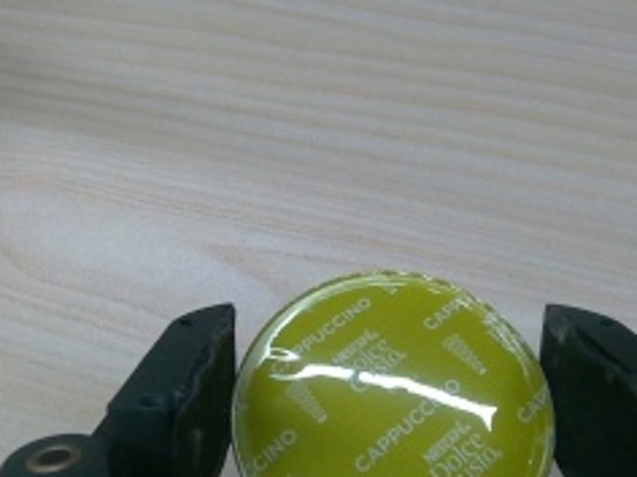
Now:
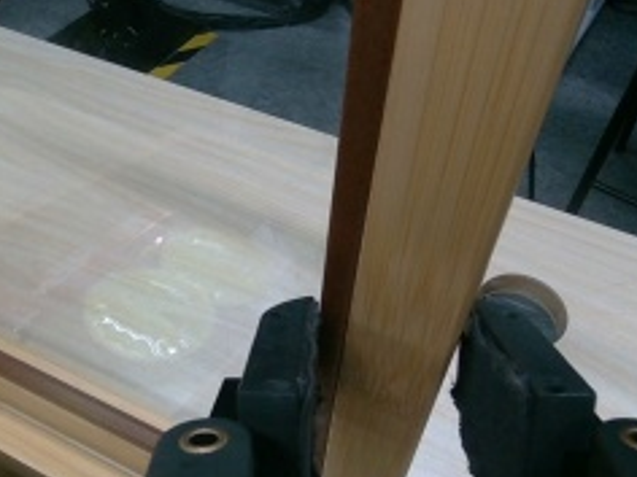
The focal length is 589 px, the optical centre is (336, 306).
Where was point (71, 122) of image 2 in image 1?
out of view
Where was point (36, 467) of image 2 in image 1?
out of view
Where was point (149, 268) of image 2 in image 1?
out of view
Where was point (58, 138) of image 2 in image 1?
out of view
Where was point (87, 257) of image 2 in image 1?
out of view
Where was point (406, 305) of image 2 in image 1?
moved
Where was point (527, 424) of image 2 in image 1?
on the gripper
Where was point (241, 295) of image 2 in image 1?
out of view
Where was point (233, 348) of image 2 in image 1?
out of view
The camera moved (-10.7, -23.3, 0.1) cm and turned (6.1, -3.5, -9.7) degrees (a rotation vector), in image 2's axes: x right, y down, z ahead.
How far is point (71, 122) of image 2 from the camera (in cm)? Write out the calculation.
Same point in image 1: out of view, so can't triangulate
Estimated depth ≈ 39.8 cm
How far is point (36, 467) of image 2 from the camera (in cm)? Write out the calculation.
Same point in image 1: out of view, so can't triangulate
Estimated depth ≈ 18.5 cm
